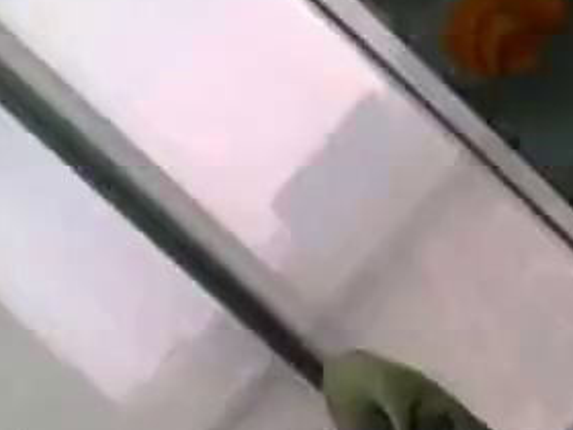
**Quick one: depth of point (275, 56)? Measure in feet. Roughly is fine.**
6

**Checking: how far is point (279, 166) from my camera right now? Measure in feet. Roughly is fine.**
6

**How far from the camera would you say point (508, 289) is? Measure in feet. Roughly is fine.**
6

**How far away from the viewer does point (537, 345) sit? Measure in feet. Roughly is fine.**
6

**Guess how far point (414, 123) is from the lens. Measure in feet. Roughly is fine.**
5

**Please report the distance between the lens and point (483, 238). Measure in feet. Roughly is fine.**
5

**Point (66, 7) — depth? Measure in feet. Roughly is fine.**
6

